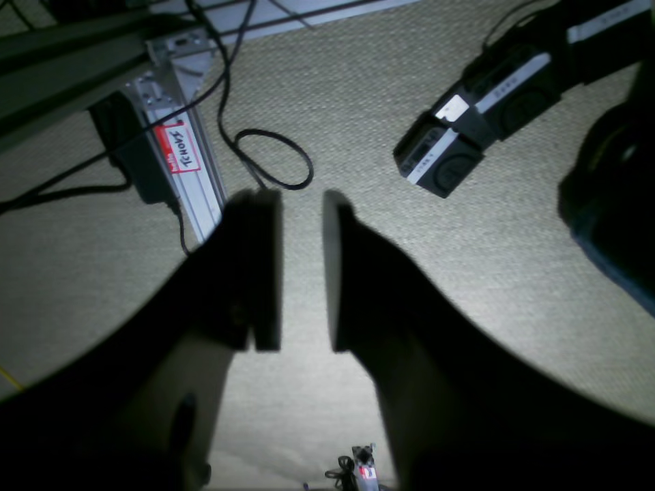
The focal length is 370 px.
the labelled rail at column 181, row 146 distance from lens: 57.2 cm.
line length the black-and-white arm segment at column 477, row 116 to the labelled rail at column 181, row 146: 44.6 cm.
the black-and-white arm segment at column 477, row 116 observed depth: 55.2 cm.
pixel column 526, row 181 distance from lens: 73.1 cm.
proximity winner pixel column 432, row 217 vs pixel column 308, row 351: Pixel column 432, row 217.
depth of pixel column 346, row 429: 127.0 cm.
